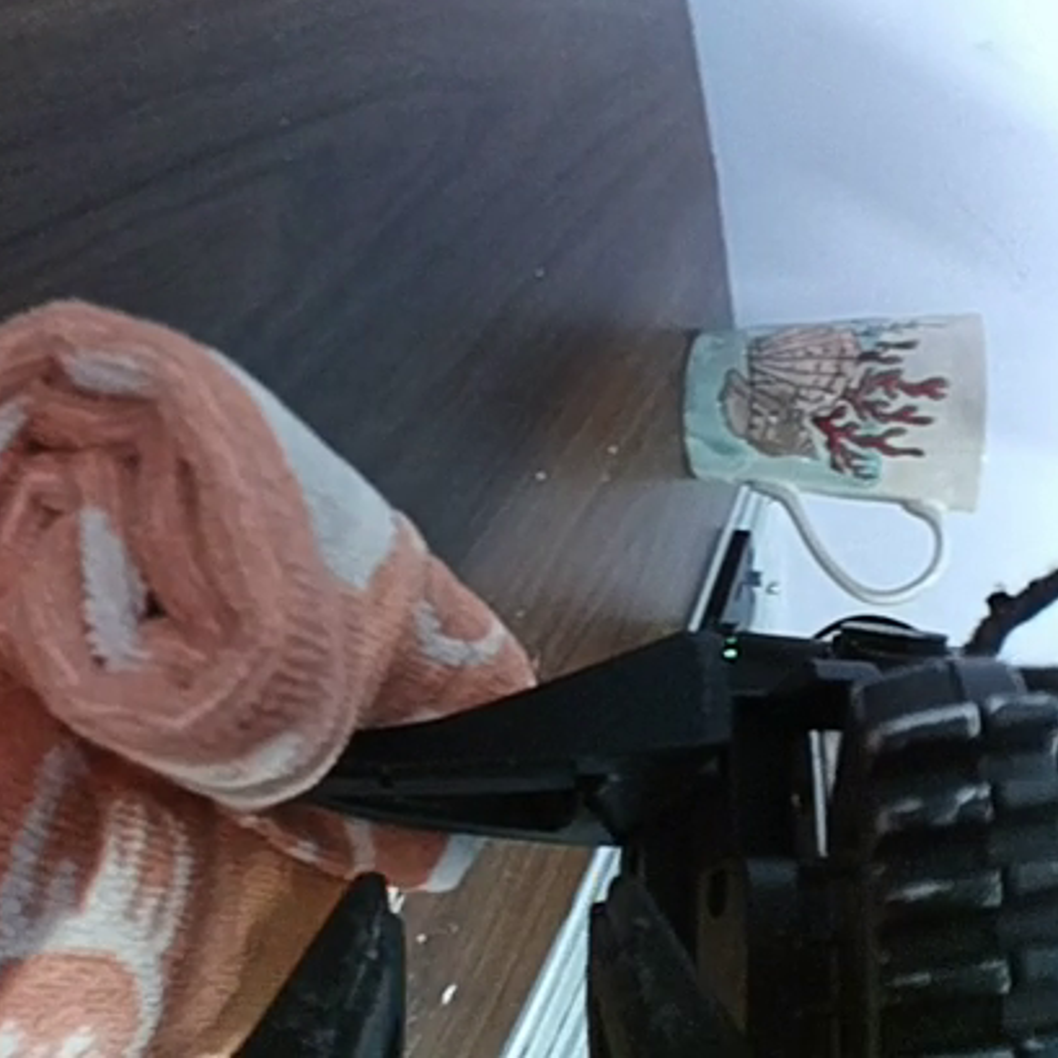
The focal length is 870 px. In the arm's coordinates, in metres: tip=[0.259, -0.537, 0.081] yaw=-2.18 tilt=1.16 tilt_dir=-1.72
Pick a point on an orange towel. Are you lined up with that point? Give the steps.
Orange towel: pixel (97, 616)
Where the gripper would land, going straight down: (120, 796)
Gap right in the picture ≈ -0.024 m
Gap up in the picture ≈ 0.037 m
Picture right, in the arm's axes = (cos(yaw), sin(yaw)) = (cos(-2.18), sin(-2.18)) = (-0.572, -0.820)
Picture up, in the arm's axes = (-sin(yaw), cos(yaw)) = (0.820, -0.572)
Move = gap right × picture right + gap up × picture up = -0.024 × (-0.572, -0.820) + 0.037 × (0.820, -0.572) = (0.044, -0.001) m
Target = tip + move = (0.259, -0.537) + (0.044, -0.001) = (0.303, -0.538) m
Distance to move = √(0.044² + (-0.001)²) = 0.044 m
Lined up (within 0.02 m)? 0.044 ≥ 0.02, so no
